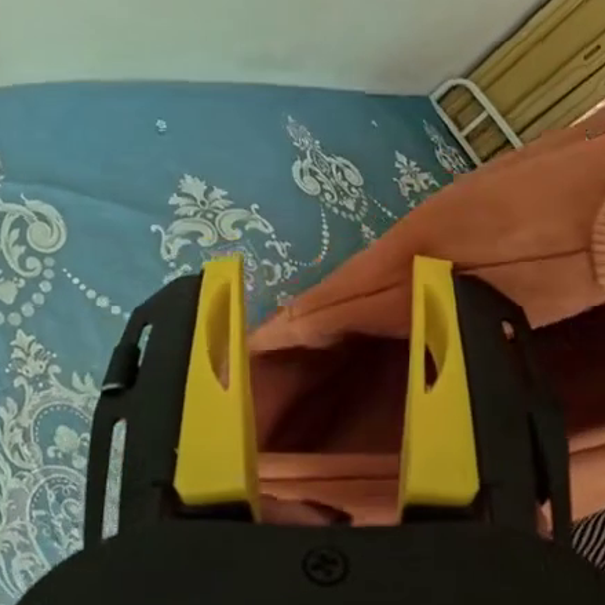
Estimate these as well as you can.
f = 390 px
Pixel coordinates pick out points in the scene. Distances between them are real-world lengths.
Question: What is the distance between the spot at (367,146) and the spot at (361,152), measured point to point?
Answer: 0.05m

Question: Quick sanity check: the spot at (201,247) more than 0.4m out from the camera?
Answer: yes

Question: closest to cam between the spot at (367,146) and the spot at (236,51)?
Answer: the spot at (236,51)

Question: Tell me the distance from the viewpoint to the spot at (403,59).
Answer: 1.26m

Question: Tell me which of the spot at (43,334) and the spot at (361,152) sits nearer to the lens.
Answer: the spot at (43,334)

Question: At what distance from the camera does the spot at (397,183) appear?
Answer: 1.24m

